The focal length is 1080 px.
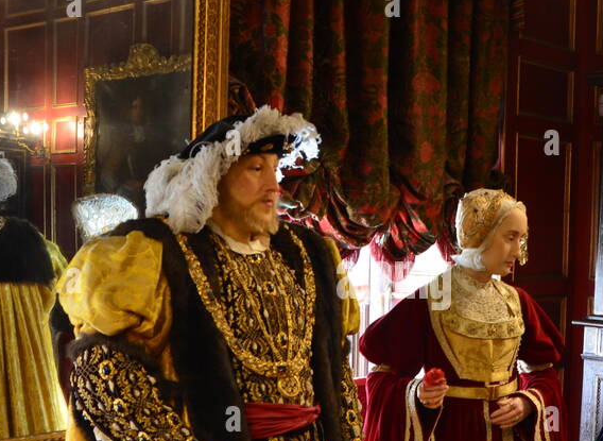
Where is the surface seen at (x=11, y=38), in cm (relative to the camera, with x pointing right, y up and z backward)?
(-72, 45, -283)

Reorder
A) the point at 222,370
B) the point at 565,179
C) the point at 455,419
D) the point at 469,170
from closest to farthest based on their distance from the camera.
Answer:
the point at 222,370 → the point at 455,419 → the point at 469,170 → the point at 565,179

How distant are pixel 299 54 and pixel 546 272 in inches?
82.5

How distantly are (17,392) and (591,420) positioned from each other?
2842 millimetres

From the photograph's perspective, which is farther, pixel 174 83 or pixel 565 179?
pixel 565 179

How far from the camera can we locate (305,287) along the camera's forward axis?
95.6 inches

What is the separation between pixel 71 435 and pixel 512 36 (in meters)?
3.22

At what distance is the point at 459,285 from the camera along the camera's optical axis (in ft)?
9.57

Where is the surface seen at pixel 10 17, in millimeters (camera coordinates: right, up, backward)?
(-721, 499, -2837)

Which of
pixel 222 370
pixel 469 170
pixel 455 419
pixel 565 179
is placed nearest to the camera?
pixel 222 370

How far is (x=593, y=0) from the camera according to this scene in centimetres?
541

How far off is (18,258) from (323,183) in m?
1.30

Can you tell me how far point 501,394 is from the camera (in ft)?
9.33

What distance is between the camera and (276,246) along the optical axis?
2.48m

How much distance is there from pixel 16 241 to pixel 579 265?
3.31 metres

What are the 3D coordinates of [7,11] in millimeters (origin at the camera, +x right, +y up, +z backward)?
(-724, 513, -2829)

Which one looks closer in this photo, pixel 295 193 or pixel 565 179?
pixel 295 193

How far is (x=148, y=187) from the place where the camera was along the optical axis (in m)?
2.41

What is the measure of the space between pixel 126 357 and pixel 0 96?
967 millimetres

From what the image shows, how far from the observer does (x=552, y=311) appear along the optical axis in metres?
5.24

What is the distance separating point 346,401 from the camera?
2459 millimetres

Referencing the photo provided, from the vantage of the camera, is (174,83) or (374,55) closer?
(174,83)

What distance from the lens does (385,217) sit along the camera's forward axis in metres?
4.04
